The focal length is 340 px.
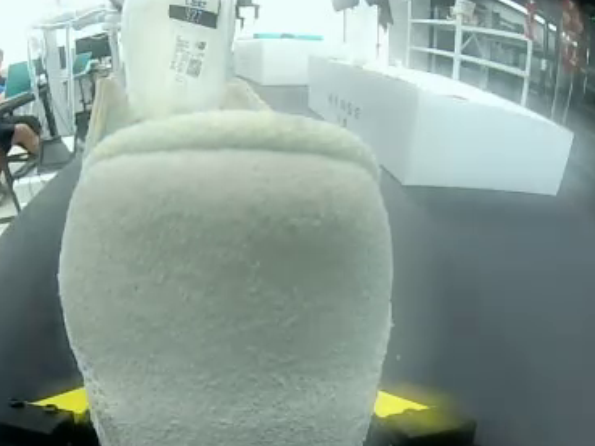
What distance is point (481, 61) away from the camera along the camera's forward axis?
3.12m

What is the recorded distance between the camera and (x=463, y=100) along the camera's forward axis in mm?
297

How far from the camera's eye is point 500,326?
176 mm

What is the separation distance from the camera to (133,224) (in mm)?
47

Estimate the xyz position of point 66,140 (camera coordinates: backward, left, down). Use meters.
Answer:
(-1.509, 1.221, -0.492)

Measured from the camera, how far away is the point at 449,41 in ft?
12.23

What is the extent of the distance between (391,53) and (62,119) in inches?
163.95

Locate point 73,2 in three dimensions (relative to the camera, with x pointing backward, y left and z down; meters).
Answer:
(-1.188, 1.049, -1.193)

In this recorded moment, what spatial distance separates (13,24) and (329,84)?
356.3 centimetres

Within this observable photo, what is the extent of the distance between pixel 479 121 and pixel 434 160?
0.230 ft

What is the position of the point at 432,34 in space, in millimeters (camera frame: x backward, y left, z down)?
(-4051, -2024, -2689)

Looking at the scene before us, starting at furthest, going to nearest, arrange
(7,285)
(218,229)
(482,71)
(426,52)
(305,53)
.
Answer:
1. (426,52)
2. (482,71)
3. (305,53)
4. (7,285)
5. (218,229)

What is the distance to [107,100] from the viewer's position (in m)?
0.10

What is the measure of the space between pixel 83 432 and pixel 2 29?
12.934ft

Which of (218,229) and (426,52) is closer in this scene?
(218,229)

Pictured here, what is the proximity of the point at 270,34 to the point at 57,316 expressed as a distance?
1.74 m

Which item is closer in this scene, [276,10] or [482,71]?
[482,71]

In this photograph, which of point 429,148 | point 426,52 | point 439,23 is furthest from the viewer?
point 426,52

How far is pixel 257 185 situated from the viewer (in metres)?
0.05

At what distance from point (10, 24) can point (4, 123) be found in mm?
1563

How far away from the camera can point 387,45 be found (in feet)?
13.75

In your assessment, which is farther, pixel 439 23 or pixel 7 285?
pixel 439 23

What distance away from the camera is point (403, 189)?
1.080ft
